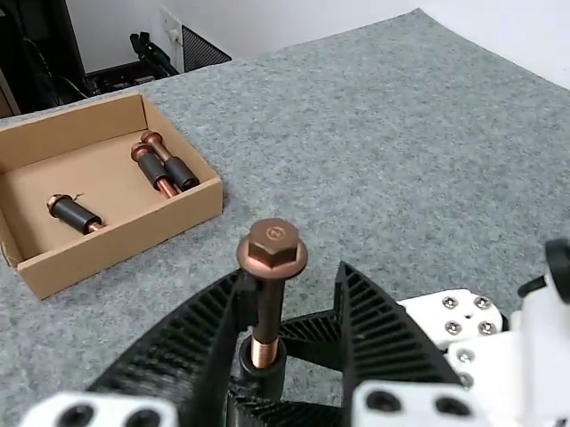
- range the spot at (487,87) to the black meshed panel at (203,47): 96.2 cm
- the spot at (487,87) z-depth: 49.9 cm
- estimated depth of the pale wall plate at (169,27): 139.5 cm
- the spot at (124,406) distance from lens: 7.3 cm
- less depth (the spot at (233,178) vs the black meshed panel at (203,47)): The spot at (233,178)
